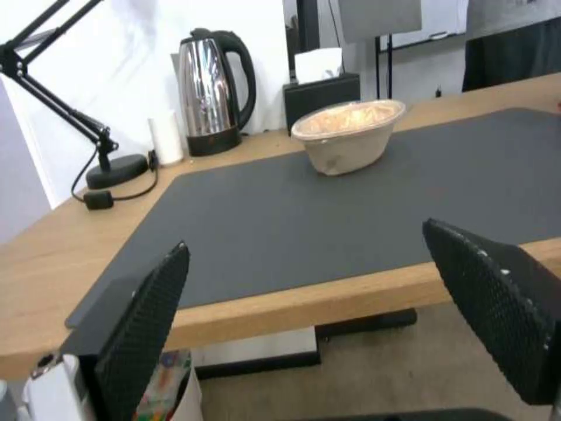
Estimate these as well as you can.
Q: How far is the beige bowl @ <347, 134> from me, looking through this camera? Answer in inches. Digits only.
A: 16.6
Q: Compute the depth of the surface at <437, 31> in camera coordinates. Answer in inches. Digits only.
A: 95.5
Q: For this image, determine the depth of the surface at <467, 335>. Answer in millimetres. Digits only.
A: 1271
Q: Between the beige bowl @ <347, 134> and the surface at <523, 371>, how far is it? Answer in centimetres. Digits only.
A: 36.6
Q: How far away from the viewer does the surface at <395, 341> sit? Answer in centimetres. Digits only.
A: 130.2
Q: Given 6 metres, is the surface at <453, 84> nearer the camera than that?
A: Yes.
